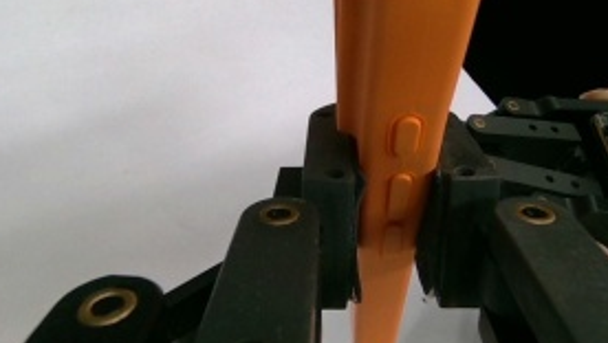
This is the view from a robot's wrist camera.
The range from the camera to the point at (335, 181) is 81 millimeters.
Of the point at (5, 42) and the point at (340, 161), the one nearer the lens is the point at (340, 161).
Of the point at (225, 82) and the point at (591, 141), the one with the larger depth is the point at (225, 82).
Measured in 3D, the distance from the point at (335, 181) to the point at (340, 161) is 7 millimeters.
